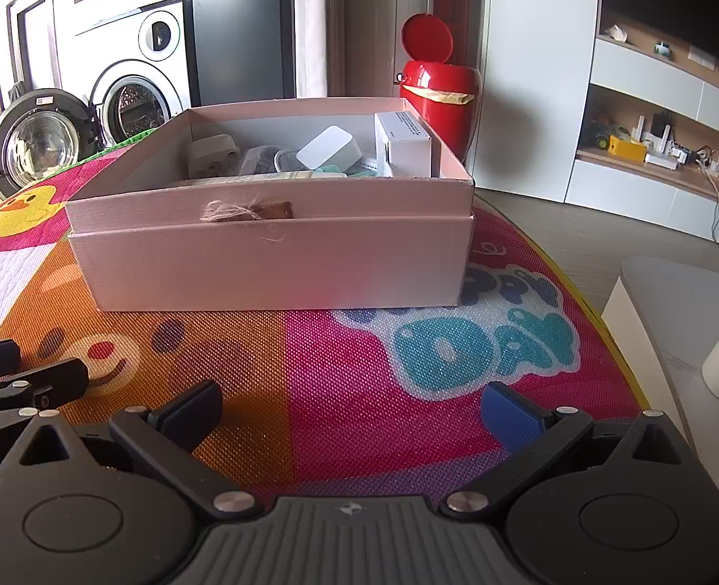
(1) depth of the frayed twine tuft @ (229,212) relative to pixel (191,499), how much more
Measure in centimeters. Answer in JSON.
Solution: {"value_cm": 10.2}
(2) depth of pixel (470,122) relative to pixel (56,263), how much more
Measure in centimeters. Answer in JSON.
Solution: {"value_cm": 89.0}
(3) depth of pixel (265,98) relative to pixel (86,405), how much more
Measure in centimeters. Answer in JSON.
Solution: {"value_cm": 99.0}
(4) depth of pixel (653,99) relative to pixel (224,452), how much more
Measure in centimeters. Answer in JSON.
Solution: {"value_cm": 104.9}
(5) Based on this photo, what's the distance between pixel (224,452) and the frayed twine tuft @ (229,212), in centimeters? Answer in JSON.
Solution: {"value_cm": 9.6}
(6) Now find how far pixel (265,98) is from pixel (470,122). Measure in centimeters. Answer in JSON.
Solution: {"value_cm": 65.3}
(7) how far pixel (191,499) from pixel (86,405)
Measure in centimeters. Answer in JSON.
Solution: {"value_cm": 13.1}
